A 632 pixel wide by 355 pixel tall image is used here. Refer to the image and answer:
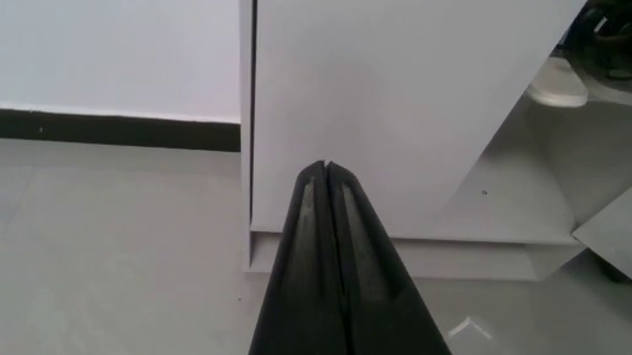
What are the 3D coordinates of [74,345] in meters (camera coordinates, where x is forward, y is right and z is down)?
(0.528, -0.335, 0.234)

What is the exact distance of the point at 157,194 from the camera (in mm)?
690

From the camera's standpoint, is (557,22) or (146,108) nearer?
(557,22)

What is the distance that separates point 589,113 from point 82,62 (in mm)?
763

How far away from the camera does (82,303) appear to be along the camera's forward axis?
564mm

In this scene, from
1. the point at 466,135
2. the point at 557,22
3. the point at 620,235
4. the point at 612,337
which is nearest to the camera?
the point at 557,22

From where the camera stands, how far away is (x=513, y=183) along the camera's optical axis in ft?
2.095

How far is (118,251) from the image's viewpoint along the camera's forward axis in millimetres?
620

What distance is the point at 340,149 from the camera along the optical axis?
41.4 centimetres

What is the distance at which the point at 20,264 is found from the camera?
22.94 inches

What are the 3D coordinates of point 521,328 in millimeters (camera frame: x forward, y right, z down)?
(656, 330, 244)

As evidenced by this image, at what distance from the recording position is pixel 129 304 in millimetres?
575

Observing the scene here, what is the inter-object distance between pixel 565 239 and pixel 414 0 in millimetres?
465

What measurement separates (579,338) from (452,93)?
1.776 ft

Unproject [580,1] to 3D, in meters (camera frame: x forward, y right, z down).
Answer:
(0.309, 0.193, -0.128)

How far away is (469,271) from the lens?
0.688 m

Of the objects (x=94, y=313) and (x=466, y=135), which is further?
(x=94, y=313)

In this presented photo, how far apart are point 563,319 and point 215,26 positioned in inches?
28.56

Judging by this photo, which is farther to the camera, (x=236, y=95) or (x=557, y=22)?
(x=236, y=95)

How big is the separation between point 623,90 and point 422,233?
269mm

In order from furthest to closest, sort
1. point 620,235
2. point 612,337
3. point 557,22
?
point 612,337, point 620,235, point 557,22

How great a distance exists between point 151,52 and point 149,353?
0.447m

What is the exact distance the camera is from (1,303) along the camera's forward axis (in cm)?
54.5
